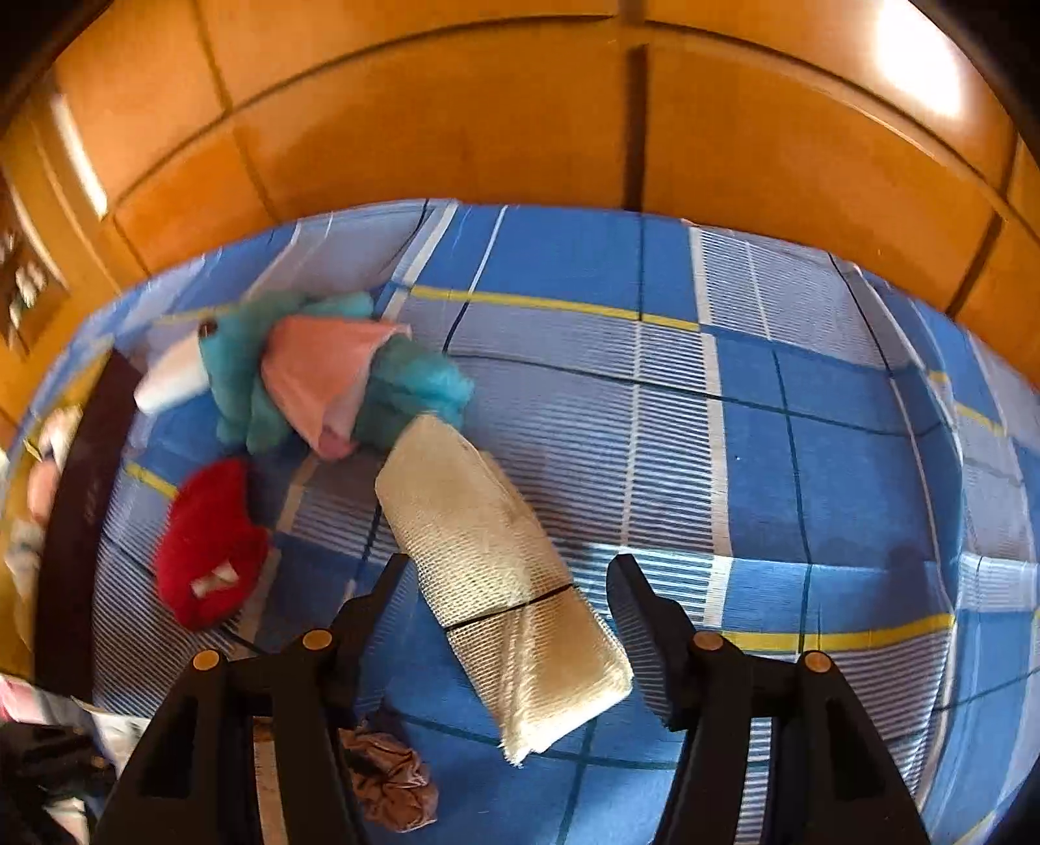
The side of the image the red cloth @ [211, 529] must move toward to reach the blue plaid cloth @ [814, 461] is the right.
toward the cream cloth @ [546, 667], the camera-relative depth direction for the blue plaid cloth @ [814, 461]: closer
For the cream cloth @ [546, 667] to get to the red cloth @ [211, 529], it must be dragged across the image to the left.
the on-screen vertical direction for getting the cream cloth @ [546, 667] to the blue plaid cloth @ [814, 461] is up
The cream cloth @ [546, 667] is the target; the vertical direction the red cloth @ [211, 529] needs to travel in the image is down.
